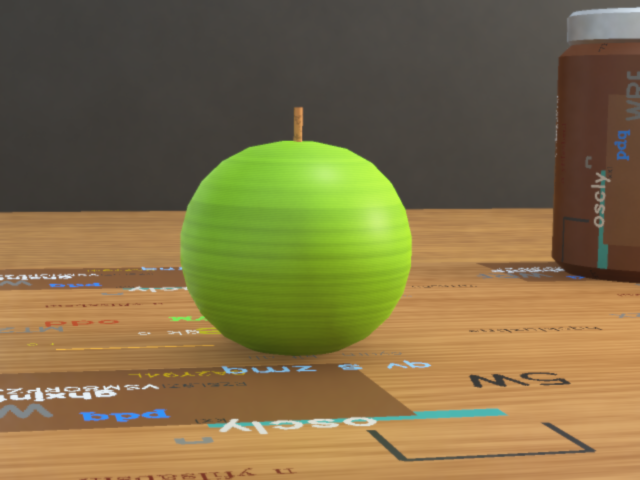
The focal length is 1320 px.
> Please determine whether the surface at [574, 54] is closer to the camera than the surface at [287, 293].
No
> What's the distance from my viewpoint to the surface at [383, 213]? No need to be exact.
Around 38cm
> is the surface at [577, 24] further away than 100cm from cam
No
